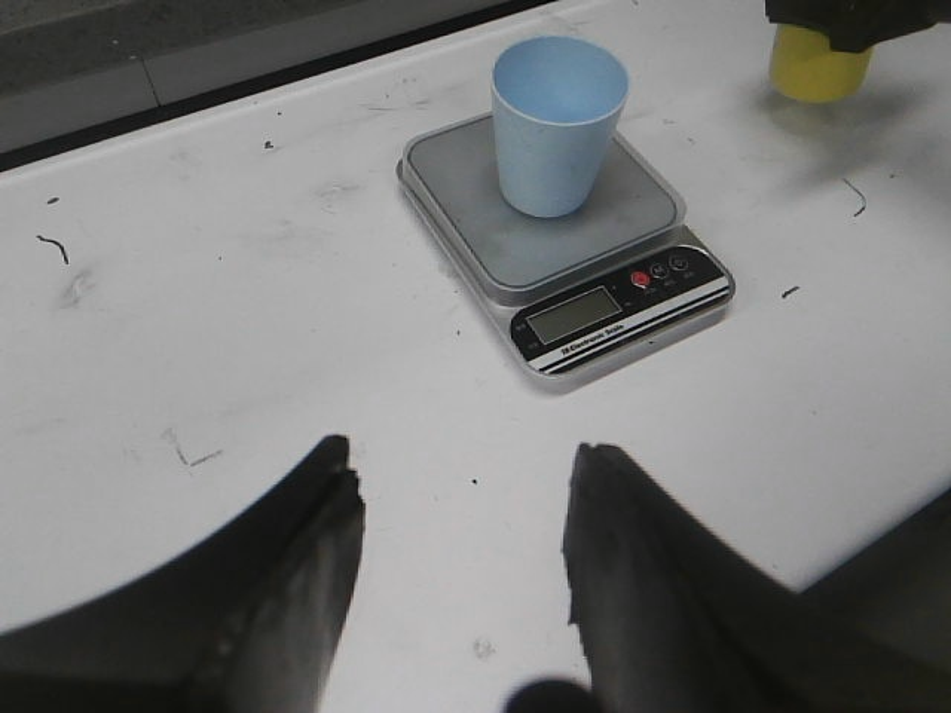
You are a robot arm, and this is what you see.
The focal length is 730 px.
**Question:** the cup, width
In metres, please. Use a full sentence.
**Answer:** For the cup, the width is 0.066 meters.

**Question:** Let me know the length of the cup. In metres, please. Use a full sentence.
**Answer:** At full length, the cup measures close to 0.101 meters.

**Question:** how far away is the cup from the camera in this shot
In metres, please. Use a full sentence.
**Answer:** The estimated depth of the cup from the camera is 0.433 meters.

